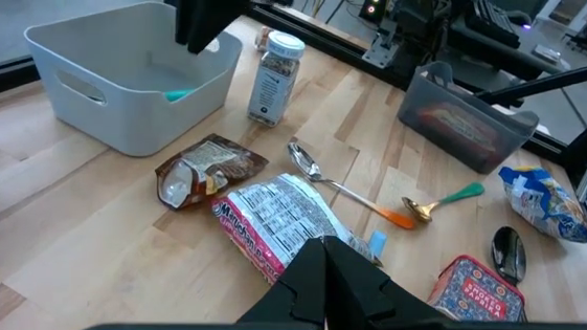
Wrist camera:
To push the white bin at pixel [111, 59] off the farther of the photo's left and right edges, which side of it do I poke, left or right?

left

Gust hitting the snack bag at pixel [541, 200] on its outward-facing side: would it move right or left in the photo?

left

